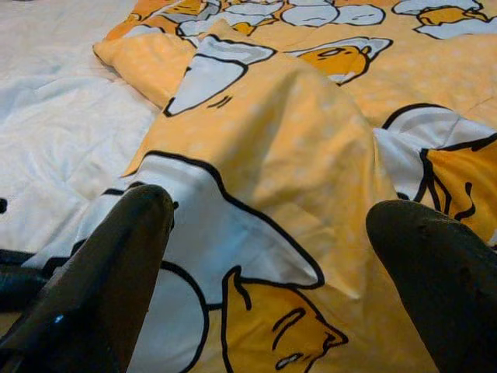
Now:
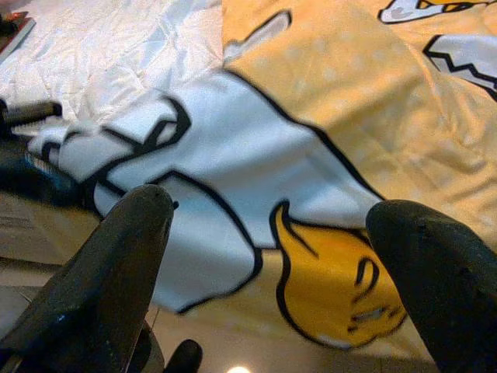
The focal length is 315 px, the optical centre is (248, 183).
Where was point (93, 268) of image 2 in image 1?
on the gripper
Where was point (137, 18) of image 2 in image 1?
out of view
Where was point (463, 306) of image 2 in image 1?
on the gripper
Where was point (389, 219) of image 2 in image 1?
on the gripper
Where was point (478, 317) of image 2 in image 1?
on the gripper
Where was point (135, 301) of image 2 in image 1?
on the gripper
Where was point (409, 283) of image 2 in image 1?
on the gripper
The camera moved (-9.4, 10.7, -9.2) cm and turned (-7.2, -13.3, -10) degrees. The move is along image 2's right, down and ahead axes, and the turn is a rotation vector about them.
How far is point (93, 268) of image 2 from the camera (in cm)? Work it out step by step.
Same point in image 1: it moves with the camera, so can't triangulate
Estimated depth ~ 6.2 cm
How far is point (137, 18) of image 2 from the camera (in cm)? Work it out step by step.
Same point in image 1: out of view, so can't triangulate
Estimated depth ~ 60.8 cm
